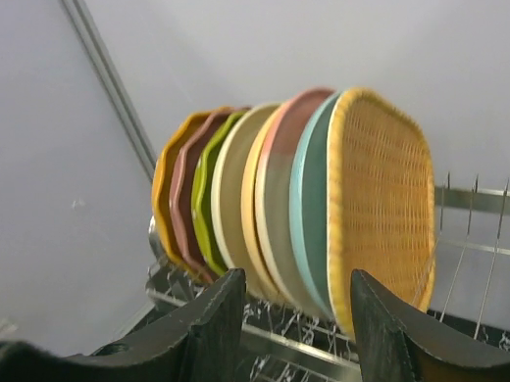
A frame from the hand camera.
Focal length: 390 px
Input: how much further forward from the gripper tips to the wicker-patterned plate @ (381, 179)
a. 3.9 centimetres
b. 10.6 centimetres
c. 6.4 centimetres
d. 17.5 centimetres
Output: d. 17.5 centimetres
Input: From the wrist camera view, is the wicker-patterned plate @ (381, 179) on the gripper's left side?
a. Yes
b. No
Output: b. No
